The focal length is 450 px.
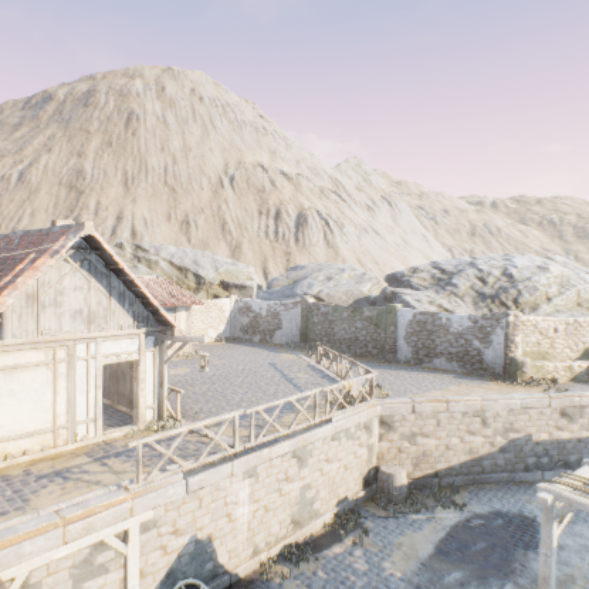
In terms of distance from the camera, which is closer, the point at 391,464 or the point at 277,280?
the point at 391,464

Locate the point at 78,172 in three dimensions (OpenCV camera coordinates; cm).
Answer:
(-3134, -1766, 6289)

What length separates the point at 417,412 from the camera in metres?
17.9

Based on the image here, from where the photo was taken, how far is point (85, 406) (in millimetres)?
12150

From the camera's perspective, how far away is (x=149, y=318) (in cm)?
1348

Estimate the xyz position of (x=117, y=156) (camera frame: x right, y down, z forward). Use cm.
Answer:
(-2745, -2117, 6738)

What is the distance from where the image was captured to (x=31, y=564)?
7773mm

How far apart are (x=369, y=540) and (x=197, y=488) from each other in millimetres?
6523

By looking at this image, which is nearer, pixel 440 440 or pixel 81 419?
pixel 81 419

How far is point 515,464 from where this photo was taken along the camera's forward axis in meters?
19.2

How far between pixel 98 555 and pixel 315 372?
1474 cm

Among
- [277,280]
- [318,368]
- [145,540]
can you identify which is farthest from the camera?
[277,280]

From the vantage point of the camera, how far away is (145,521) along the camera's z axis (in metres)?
9.74

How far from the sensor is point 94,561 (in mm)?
8844

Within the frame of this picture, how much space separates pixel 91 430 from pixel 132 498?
3696 millimetres

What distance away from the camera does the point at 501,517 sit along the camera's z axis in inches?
639

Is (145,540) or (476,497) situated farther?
(476,497)

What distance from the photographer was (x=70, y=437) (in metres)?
11.8

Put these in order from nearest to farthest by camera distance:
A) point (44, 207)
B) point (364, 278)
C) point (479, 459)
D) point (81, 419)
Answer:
point (81, 419)
point (479, 459)
point (364, 278)
point (44, 207)

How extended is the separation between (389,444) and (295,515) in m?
5.27

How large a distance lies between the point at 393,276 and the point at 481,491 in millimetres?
19740

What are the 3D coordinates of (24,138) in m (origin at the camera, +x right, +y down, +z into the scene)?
(-45.65, -26.36, 72.55)

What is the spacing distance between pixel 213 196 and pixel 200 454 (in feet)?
192
